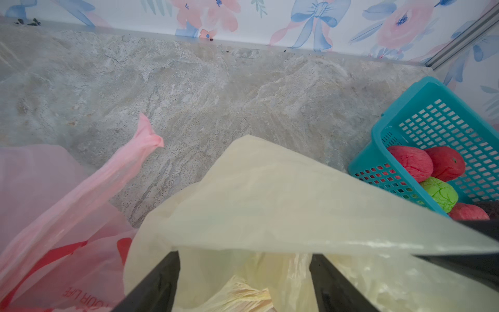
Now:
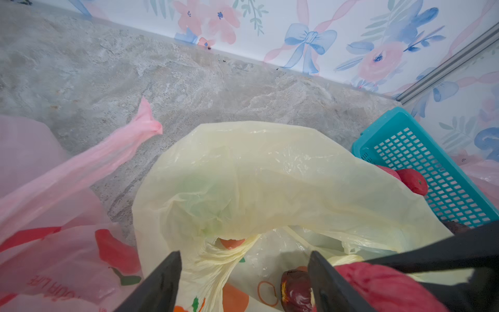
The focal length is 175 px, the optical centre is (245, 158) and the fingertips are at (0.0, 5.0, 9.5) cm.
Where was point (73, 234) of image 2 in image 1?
[98, 246]
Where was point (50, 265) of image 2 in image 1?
[81, 276]
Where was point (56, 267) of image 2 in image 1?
[85, 279]
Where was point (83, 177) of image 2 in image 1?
[96, 198]
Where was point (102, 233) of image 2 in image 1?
[123, 242]
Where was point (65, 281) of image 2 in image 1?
[93, 292]
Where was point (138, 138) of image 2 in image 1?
[141, 154]
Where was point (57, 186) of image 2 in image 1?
[72, 211]
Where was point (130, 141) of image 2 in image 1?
[133, 158]
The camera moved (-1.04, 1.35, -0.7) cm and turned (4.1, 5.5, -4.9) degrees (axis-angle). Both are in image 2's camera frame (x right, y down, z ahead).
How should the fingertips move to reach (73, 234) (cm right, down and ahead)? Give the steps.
In image 1: (98, 246)
Lens distortion: small
Without the rotation = (98, 246) rotated by (-4.1, -5.5, 4.9) degrees = (51, 256)
Disparity in x = 51 − 73 = -22 px
Pixels from centre = 51 − 245 = -194 px
Depth = (focal length × move right − pixels from centre × move ahead) ÷ disparity = (175 × (-1.04) − (-194) × (-0.7)) ÷ (-22) = (-182 − 135.8) ÷ (-22) = -317.8 ÷ (-22) = 14.4 cm
Right of the camera ≈ -14.3 cm
Down from the camera ≈ 5.9 cm
Offset = (right, down, depth) − fingertips = (-14.3, 5.9, 14.4) − (0.0, 5.0, 9.5) = (-14.3, 0.9, 4.9) cm
If I closed now, would that point be between the fingertips? no
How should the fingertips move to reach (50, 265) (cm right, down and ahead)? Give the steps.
In image 1: (81, 276)
Lens distortion: small
Without the rotation = (81, 276) rotated by (-4.1, -5.5, 4.9) degrees = (23, 292)
Disparity in x = 23 − 50 = -27 px
Pixels from centre = 23 − 245 = -222 px
Depth = (focal length × move right − pixels from centre × move ahead) ÷ disparity = (175 × (-1.04) − (-222) × (-0.7)) ÷ (-27) = (-182 − 155.4) ÷ (-27) = -337.4 ÷ (-27) = 12.5 cm
Right of the camera ≈ -14.0 cm
Down from the camera ≈ 7.2 cm
Offset = (right, down, depth) − fingertips = (-14.0, 7.2, 12.5) − (0.0, 5.0, 9.5) = (-14.0, 2.2, 3.0) cm
If I closed now, would that point be between the fingertips? no
